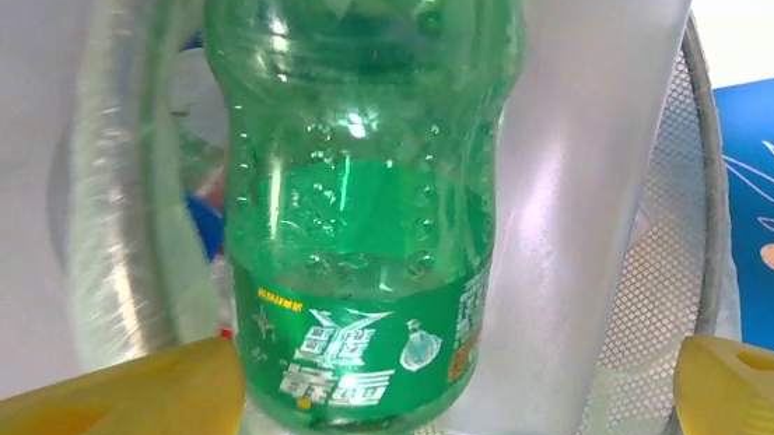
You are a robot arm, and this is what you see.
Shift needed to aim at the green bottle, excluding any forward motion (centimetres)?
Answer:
1.4cm left, 5.4cm up
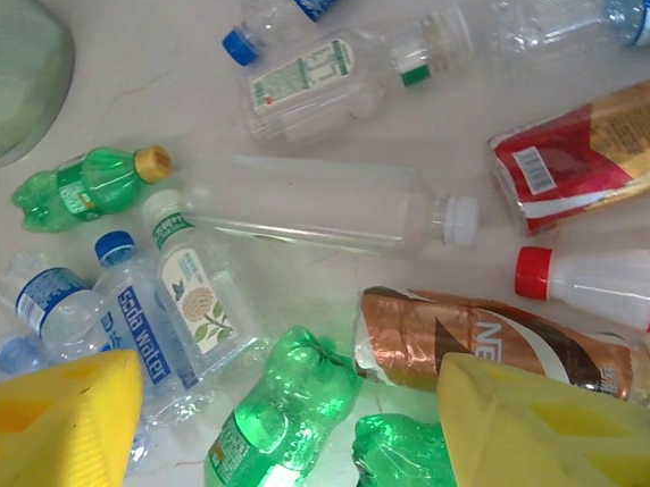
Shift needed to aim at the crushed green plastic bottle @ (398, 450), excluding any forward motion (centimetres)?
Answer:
5.8cm right, 14.2cm down
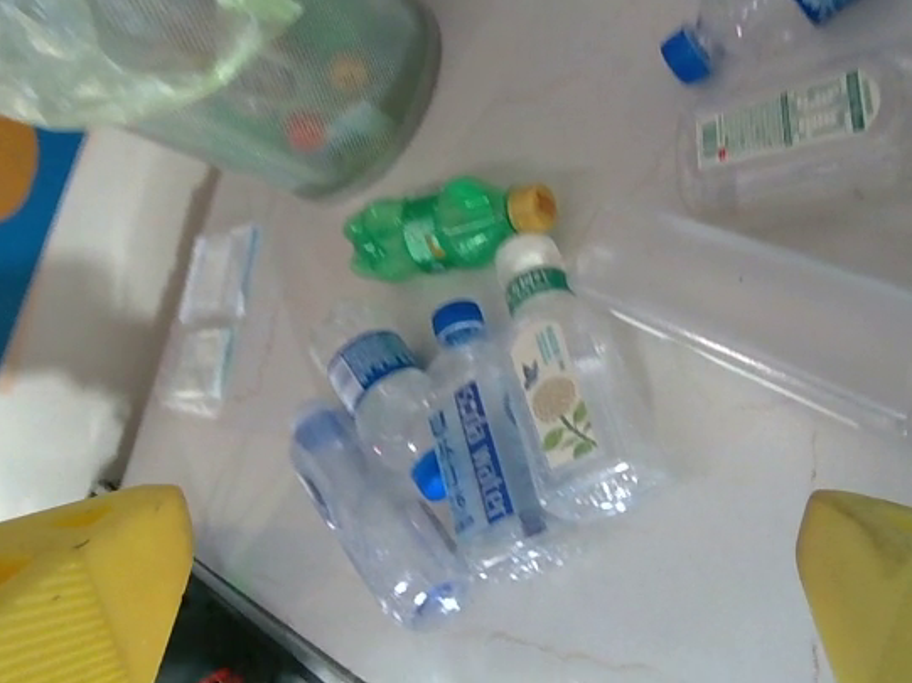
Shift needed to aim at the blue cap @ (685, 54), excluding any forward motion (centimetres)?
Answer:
10.7cm right, 2.1cm up
